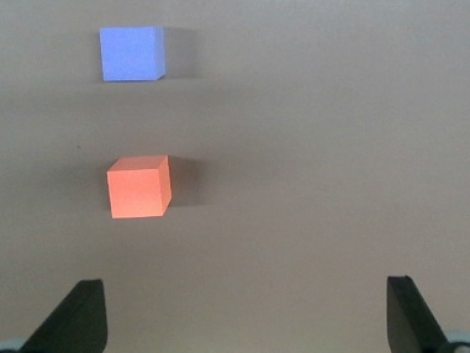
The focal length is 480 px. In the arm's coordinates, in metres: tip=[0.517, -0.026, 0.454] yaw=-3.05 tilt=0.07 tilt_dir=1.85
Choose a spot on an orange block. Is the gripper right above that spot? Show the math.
Orange block: pixel (140, 180)
Spot straight below the gripper: (261, 92)
Gap right in the picture ≈ -0.145 m
Gap up in the picture ≈ -0.096 m
Picture right, in the arm's axes = (cos(yaw), sin(yaw)) = (cos(-3.05), sin(-3.05)) = (-0.996, -0.091)
Picture up, in the arm's axes = (-sin(yaw), cos(yaw)) = (0.091, -0.996)
Move = gap right * picture right + gap up * picture up = -0.145 * (-0.996, -0.091) + (-0.096) * (0.091, -0.996) = (0.136, 0.109) m
Target = tip + move = (0.517, -0.026) + (0.136, 0.109) = (0.653, 0.083) m
Distance to move = sqrt(0.136^2 + 0.109^2) = 0.174 m
Lined up (within 0.02 m)? 0.174 >= 0.02, so no
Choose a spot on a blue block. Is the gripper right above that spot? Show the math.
Blue block: pixel (133, 51)
Spot straight below the gripper: (261, 92)
Gap right in the picture ≈ -0.141 m
Gap up in the picture ≈ 0.058 m
Picture right, in the arm's axes = (cos(yaw), sin(yaw)) = (cos(-3.05), sin(-3.05)) = (-0.996, -0.091)
Picture up, in the arm's axes = (-sin(yaw), cos(yaw)) = (0.091, -0.996)
Move = gap right * picture right + gap up * picture up = -0.141 * (-0.996, -0.091) + 0.058 * (0.091, -0.996) = (0.146, -0.045) m
Target = tip + move = (0.517, -0.026) + (0.146, -0.045) = (0.663, -0.071) m
Distance to move = sqrt(0.146^2 + (-0.045)^2) = 0.153 m
Lined up (within 0.02 m)? 0.153 >= 0.02, so no
